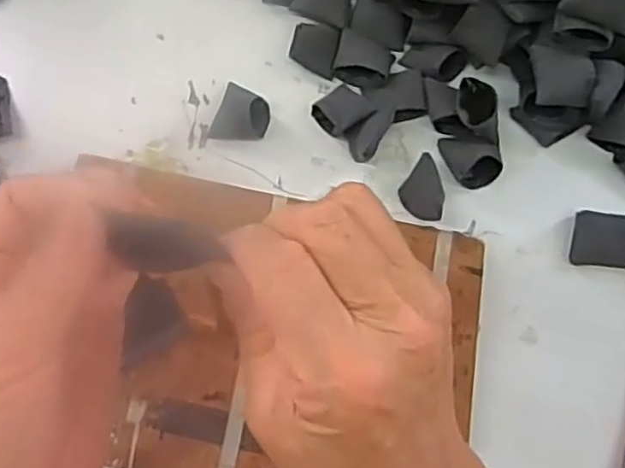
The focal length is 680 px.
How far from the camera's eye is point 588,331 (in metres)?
0.47

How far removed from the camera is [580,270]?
19.00 inches

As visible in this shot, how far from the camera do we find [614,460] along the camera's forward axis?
45.1cm

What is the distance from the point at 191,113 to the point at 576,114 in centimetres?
26.4

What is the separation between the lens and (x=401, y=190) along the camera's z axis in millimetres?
470

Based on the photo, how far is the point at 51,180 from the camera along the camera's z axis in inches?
8.34

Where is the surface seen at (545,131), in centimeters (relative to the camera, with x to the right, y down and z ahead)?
(16.0, -7.5, 48.6)

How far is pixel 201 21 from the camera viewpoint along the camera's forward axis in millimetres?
485

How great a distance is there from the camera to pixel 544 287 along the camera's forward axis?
47.4cm

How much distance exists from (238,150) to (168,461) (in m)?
0.20

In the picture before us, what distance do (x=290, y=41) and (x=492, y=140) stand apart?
0.16 meters

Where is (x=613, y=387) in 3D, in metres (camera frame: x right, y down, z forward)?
(0.181, 0.089, 0.462)

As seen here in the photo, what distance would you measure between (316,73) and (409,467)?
1.084 feet

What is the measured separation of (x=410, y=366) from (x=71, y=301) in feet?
0.33

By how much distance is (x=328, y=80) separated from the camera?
48.5cm

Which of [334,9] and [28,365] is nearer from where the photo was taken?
[28,365]

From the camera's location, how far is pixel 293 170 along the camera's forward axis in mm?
473

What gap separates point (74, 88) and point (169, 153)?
0.287 feet

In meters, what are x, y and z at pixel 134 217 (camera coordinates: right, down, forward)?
(-0.057, -0.006, 0.211)
